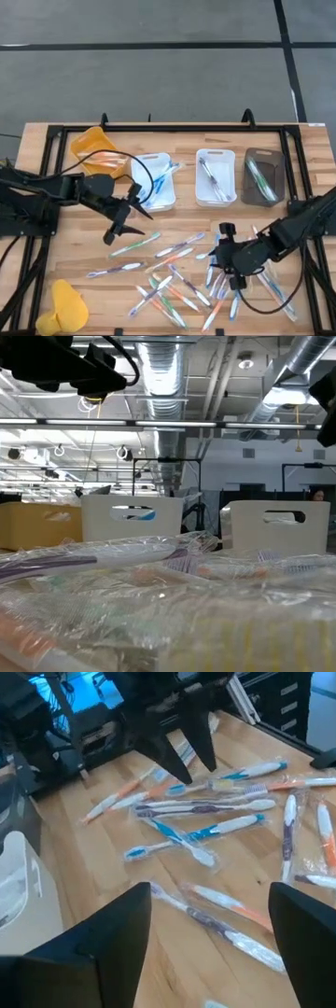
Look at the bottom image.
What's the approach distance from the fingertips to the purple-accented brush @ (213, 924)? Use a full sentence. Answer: In the pointing direction, the distance still to close between the jaws and the purple-accented brush @ (213, 924) is 15.8 centimetres.
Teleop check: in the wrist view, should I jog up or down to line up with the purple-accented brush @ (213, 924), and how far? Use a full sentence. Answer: The gripper-frame vertical offset from the gripper line to the purple-accented brush @ (213, 924) comes out to 12.3 centimetres down.
